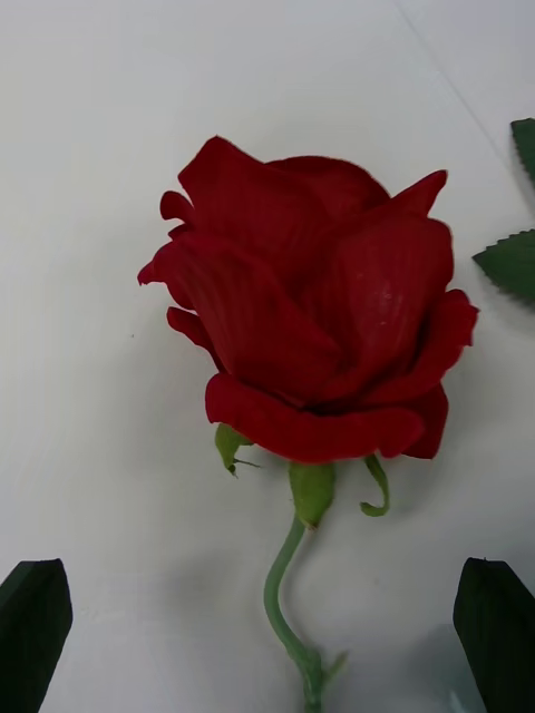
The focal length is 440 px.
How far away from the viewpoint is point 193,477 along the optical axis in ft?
0.485

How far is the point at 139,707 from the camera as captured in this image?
13.9 cm

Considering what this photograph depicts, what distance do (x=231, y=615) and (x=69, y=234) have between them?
147 mm

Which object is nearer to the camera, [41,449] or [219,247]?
[219,247]

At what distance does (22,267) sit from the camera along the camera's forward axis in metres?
0.164

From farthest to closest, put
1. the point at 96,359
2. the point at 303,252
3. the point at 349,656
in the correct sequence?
1. the point at 96,359
2. the point at 349,656
3. the point at 303,252

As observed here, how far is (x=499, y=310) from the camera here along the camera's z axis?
0.148 meters

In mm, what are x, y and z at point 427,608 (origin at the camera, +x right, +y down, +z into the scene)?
(51, 80, 136)

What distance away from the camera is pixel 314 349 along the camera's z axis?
0.093 metres

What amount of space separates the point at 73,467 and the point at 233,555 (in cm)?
6.3

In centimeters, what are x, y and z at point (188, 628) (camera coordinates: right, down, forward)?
(-2.5, 8.9, 14.1)

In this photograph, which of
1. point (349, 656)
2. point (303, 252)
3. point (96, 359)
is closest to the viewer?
point (303, 252)

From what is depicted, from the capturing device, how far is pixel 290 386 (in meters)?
0.097

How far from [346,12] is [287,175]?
0.127 meters

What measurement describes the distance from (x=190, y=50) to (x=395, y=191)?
10.0 centimetres

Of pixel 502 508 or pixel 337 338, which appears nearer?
pixel 337 338

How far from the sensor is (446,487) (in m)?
0.141

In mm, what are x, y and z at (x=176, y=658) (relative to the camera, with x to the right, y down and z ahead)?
(-29, 98, 140)

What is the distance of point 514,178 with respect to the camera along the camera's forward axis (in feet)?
0.505

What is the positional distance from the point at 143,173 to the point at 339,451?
0.440 feet

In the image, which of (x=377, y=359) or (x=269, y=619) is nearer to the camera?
(x=377, y=359)

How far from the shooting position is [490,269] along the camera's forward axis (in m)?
0.147

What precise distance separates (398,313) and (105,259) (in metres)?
0.115
